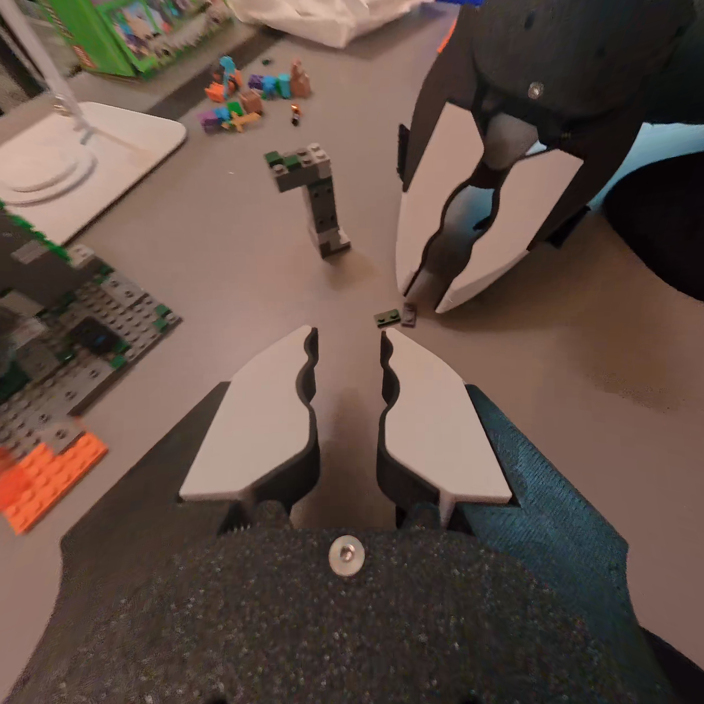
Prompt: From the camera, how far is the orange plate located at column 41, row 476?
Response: I'd say 15.3 centimeters.

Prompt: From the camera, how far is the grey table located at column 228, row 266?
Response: I'd say 21.8 centimeters.

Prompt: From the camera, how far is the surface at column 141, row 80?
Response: I'd say 34.9 centimeters.

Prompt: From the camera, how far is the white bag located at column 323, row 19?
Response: I'd say 34.0 centimeters.

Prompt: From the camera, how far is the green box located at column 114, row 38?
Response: I'd say 31.5 centimeters.

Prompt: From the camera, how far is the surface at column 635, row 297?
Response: I'd say 19.1 centimeters.

